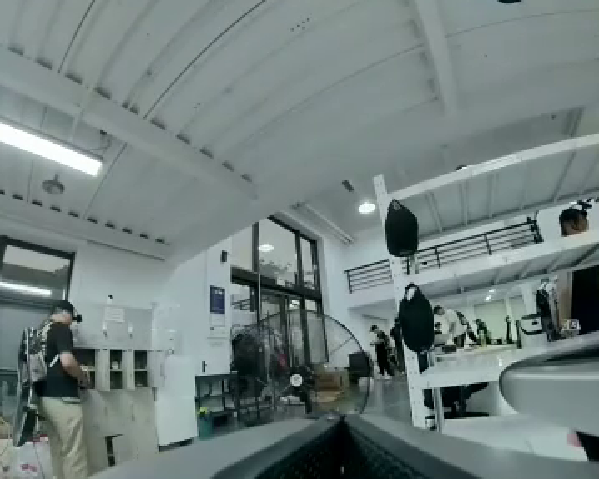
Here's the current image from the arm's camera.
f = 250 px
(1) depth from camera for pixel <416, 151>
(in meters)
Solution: In camera coordinates, pixel <416, 151> has a depth of 1.842 m.
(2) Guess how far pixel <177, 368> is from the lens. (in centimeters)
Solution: Relative to the camera, pixel <177, 368> sits at a depth of 268.6 cm.
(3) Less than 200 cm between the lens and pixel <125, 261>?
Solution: no
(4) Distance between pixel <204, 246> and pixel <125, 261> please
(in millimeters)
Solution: The 3D distance between pixel <204, 246> and pixel <125, 261> comes to 1067 mm.
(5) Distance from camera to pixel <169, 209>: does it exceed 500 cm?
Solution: no
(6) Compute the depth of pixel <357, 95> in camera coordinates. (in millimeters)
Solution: Pixel <357, 95> is at a depth of 1779 mm.
